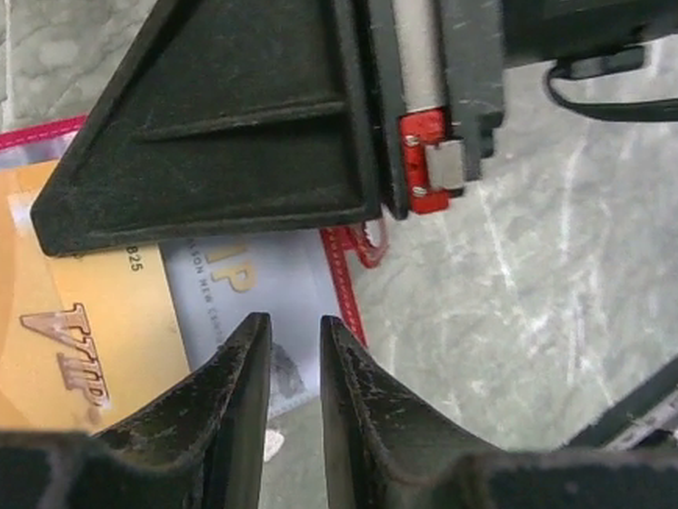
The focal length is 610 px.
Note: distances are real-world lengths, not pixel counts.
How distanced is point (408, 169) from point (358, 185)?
12 millimetres

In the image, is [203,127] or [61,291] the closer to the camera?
[203,127]

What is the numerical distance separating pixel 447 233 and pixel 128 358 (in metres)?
0.13

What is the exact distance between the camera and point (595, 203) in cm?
27.9

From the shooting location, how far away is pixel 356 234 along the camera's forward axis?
0.20 meters

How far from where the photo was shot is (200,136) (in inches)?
5.15

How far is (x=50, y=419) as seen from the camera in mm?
150

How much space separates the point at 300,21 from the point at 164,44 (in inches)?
1.12

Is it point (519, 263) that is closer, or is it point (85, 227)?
point (85, 227)

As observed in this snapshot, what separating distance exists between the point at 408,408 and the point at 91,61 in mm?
131

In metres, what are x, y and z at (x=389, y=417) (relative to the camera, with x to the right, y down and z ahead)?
(0.007, 0.023, 0.086)

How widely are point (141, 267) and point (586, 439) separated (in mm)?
229

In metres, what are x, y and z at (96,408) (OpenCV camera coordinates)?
(-0.063, 0.040, 0.154)

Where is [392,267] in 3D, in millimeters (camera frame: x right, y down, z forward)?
(19, 5, 221)

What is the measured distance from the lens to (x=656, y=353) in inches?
12.22

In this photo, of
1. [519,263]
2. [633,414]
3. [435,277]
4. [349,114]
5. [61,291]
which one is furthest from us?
[633,414]

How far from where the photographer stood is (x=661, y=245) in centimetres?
30.7

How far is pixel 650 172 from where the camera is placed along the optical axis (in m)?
0.30

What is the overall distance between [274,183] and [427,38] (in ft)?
0.15

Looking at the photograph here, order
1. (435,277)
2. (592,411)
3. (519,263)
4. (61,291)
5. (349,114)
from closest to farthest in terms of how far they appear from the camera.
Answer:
(349,114) → (61,291) → (435,277) → (519,263) → (592,411)

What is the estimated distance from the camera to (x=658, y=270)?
12.09 inches

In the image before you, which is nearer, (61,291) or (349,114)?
(349,114)

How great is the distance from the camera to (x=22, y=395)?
0.485ft
